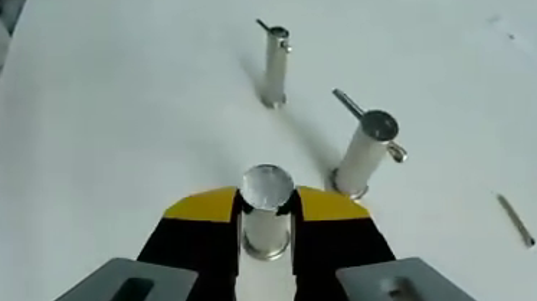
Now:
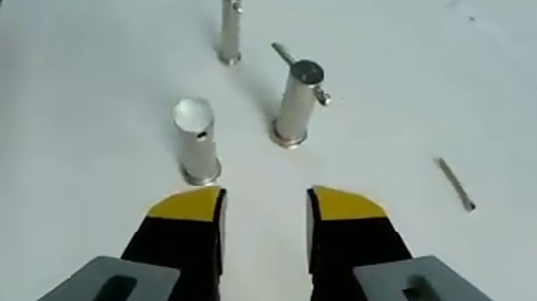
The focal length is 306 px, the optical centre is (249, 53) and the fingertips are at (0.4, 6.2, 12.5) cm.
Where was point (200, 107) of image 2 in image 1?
[275, 177]
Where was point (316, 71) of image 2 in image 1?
[389, 123]
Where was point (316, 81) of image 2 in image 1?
[390, 136]
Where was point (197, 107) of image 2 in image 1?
[271, 177]
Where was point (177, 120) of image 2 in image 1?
[245, 193]
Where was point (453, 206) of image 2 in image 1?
[512, 242]
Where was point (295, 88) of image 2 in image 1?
[367, 145]
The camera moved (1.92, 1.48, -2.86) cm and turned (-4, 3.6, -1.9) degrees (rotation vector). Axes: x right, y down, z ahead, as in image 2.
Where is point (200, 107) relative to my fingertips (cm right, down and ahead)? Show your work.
Same point in image 1: (275, 177)
Lens distortion: too large to triangulate
Estimated depth: about 14.0 cm
Right of the camera = (x - centre x) * depth / focal length = (200 - 249) * 14.0 / 306 = -2.2 cm
Down from the camera = (y - centre y) * depth / focal length = (107 - 53) * 14.0 / 306 = 2.5 cm
From the fingertips = (right, down, depth) - fingertips = (-2.2, 2.5, 14.0) - (0.4, 6.2, 12.5) = (-2.6, -3.7, 1.5) cm
Between the fingers? no
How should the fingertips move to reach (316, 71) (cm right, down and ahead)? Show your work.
Same point in image 1: (389, 123)
Lens distortion: too large to triangulate
Estimated depth: about 16.3 cm
Right of the camera = (x - centre x) * depth / focal length = (316 - 249) * 16.3 / 306 = 3.6 cm
Down from the camera = (y - centre y) * depth / focal length = (71 - 53) * 16.3 / 306 = 1.0 cm
From the fingertips = (right, down, depth) - fingertips = (3.6, 1.0, 16.3) - (0.4, 6.2, 12.5) = (3.2, -5.2, 3.8) cm
Between the fingers? no
